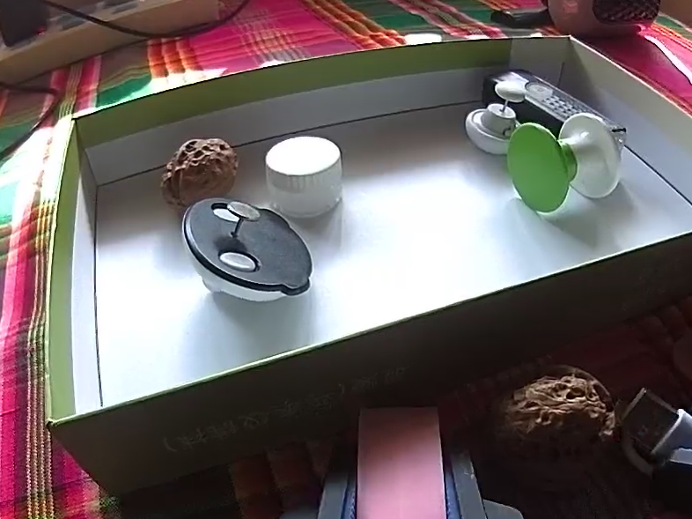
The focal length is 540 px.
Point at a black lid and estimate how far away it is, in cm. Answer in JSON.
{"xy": [246, 248], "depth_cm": 15.3}
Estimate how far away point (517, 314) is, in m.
0.129
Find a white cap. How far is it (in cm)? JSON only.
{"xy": [303, 174], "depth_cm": 17.5}
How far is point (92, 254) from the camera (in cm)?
17.0
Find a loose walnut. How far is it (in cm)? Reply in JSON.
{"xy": [552, 412], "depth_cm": 11.4}
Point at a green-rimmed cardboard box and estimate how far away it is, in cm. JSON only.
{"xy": [239, 421], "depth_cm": 11.4}
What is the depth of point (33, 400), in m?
0.138
